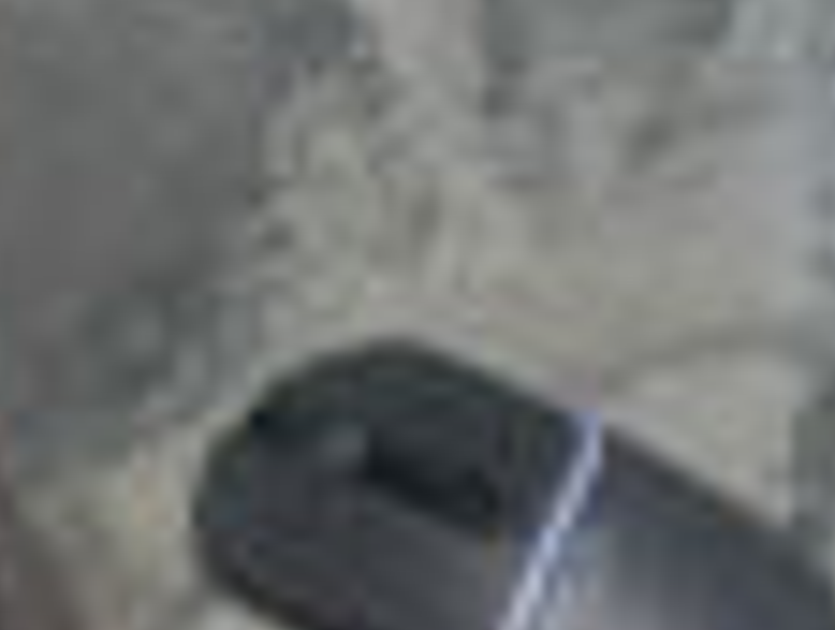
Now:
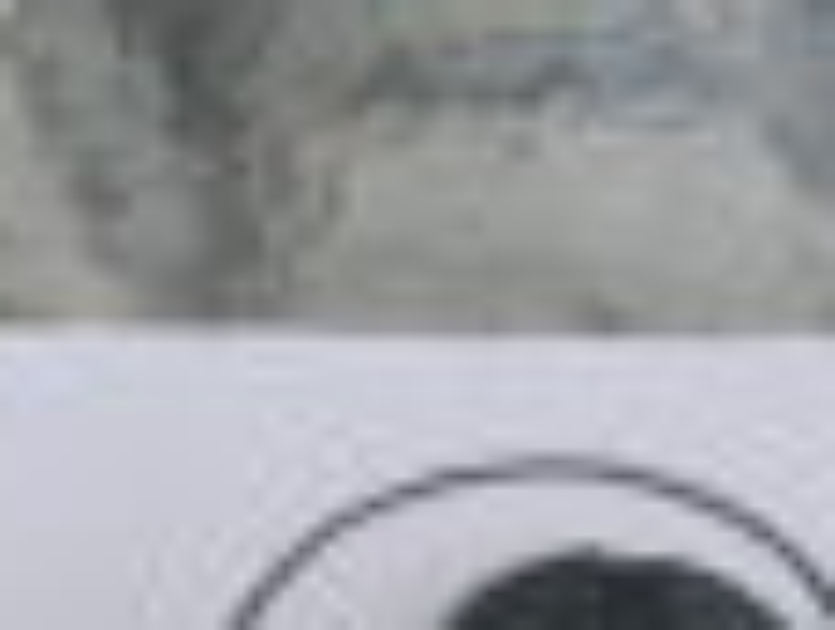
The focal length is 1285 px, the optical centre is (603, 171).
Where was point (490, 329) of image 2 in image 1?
out of view
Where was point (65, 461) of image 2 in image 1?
out of view
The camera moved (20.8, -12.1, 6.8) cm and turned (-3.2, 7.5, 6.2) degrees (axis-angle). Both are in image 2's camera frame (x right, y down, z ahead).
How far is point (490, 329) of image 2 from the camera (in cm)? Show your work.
Same point in image 1: out of view, so can't triangulate
Depth by eye ≈ 25.6 cm
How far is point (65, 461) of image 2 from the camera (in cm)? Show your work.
Same point in image 1: out of view, so can't triangulate
Depth by eye ≈ 23.8 cm
